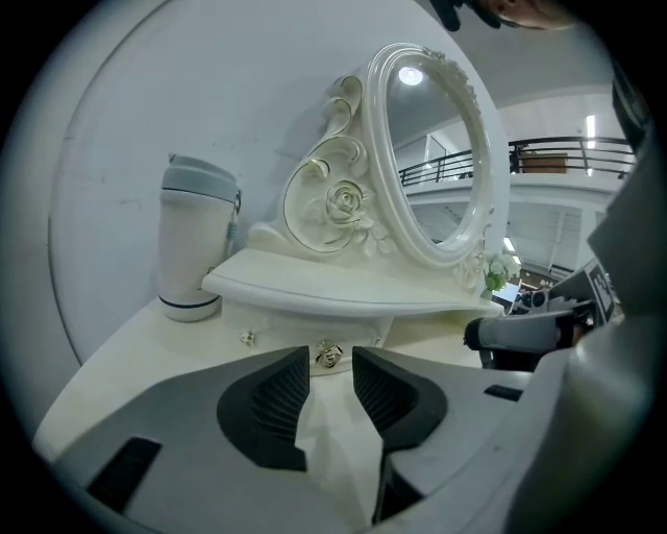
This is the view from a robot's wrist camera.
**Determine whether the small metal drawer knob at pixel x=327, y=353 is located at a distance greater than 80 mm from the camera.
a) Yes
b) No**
a

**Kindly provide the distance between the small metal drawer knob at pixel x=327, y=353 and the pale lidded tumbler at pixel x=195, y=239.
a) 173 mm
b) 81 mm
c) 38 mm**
a

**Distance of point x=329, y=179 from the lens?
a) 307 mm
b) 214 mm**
b

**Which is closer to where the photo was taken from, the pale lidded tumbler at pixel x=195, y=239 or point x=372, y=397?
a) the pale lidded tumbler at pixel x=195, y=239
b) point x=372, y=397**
b

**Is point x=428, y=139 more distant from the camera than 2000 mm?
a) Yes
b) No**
a

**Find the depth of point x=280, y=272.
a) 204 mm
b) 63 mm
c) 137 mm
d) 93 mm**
c

